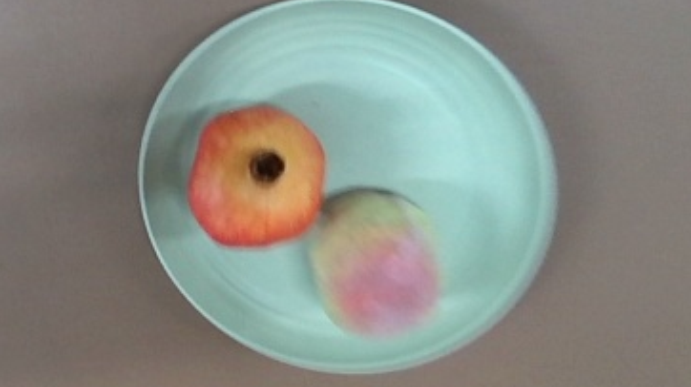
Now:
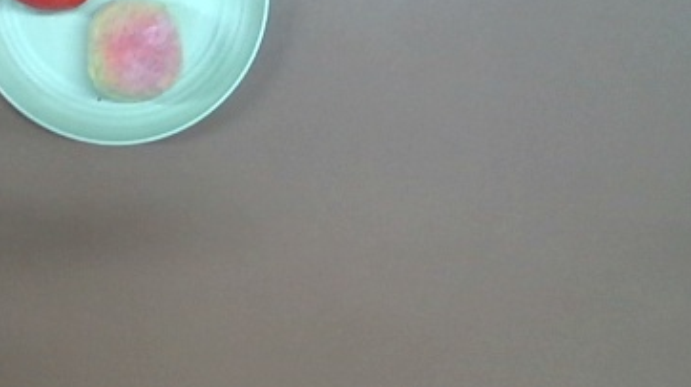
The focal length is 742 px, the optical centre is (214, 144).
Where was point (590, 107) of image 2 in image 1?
out of view
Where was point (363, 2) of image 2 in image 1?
out of view
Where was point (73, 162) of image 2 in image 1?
[329, 377]
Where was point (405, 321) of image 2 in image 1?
out of view
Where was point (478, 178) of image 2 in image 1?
out of view
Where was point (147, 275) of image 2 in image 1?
out of view
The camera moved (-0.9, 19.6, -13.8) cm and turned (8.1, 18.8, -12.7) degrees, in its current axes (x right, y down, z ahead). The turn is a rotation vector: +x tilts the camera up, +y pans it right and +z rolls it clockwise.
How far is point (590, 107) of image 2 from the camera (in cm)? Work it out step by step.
In image 1: out of view, so can't triangulate
Depth by eye ~ 58.7 cm
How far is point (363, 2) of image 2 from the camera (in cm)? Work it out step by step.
In image 1: out of view, so can't triangulate
Depth by eye ~ 56.6 cm
